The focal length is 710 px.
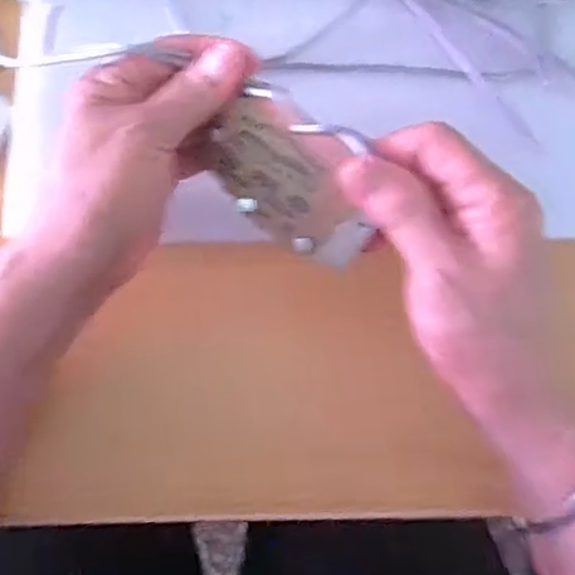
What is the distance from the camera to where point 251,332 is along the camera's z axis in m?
0.339

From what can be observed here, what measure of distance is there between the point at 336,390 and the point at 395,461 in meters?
0.037

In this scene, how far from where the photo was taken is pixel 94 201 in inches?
10.49

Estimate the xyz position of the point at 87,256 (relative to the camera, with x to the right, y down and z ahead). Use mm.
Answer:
(-79, -12, 270)

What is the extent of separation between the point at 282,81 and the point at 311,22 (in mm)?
45

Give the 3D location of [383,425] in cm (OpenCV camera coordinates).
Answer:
(3.9, 5.9, 33.2)

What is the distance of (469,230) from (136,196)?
130 mm

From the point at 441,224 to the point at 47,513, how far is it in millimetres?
199

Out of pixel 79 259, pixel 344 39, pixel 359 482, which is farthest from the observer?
pixel 344 39

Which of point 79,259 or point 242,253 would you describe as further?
point 242,253

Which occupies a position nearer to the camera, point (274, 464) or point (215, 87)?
point (215, 87)

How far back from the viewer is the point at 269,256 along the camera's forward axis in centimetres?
33.8

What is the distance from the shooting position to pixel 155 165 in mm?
287

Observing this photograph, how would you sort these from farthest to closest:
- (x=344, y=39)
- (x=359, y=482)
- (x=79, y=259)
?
(x=344, y=39), (x=359, y=482), (x=79, y=259)

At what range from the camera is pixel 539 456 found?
0.966 feet

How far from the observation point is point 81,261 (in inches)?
10.57

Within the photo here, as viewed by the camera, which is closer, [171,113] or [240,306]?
[171,113]

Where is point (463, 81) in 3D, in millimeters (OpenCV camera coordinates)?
(95, -114, 398)

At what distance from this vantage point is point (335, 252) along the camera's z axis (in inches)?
12.45

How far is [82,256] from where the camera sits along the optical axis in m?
0.268

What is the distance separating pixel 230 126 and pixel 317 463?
155mm

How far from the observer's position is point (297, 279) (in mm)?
339

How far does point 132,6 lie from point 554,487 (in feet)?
1.026
